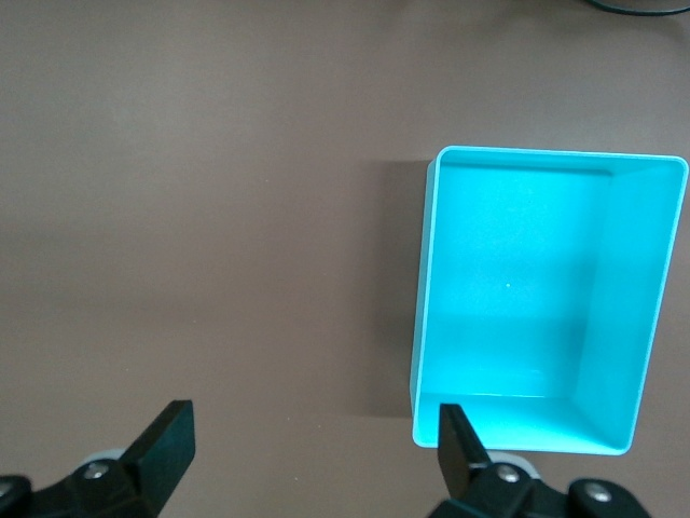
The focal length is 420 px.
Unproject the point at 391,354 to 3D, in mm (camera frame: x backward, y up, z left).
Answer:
(-540, -121, -57)

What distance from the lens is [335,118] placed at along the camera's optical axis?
482 millimetres

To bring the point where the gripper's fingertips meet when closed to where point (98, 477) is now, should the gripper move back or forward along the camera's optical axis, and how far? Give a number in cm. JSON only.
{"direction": "back", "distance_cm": 6.1}

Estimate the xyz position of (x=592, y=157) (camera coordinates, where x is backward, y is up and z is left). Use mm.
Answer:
(-392, 98, -232)

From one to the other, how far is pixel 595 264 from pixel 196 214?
49.3cm

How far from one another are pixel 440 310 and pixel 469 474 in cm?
42.1

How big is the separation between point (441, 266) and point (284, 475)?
365 millimetres

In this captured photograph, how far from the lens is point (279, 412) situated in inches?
22.07

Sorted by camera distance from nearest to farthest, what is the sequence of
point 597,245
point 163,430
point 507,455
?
point 163,430 → point 597,245 → point 507,455

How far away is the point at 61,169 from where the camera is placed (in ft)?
1.631

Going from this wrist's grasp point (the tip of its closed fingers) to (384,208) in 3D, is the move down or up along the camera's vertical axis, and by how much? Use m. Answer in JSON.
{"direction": "up", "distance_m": 0.122}

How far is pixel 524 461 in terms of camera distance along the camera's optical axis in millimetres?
570

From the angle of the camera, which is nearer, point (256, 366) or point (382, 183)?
point (382, 183)

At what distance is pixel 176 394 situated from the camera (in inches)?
21.94

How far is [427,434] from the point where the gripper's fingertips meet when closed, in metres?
0.339

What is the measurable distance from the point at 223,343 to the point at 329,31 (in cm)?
39.7

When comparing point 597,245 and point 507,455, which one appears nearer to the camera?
point 597,245

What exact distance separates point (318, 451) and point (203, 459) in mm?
162

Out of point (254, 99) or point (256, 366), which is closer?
point (254, 99)

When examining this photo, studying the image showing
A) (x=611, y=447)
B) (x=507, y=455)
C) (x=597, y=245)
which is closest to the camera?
(x=611, y=447)

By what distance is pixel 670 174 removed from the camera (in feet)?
1.324

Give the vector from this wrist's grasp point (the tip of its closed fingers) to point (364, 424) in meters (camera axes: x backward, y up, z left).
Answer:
(-0.399, -0.162, -0.034)

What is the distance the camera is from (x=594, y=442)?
0.460 m

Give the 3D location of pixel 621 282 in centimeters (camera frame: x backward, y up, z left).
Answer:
(-46.8, -2.4, -31.0)

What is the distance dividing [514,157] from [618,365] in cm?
26.6

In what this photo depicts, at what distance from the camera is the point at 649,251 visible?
42.8 cm

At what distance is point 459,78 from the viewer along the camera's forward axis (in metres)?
0.471
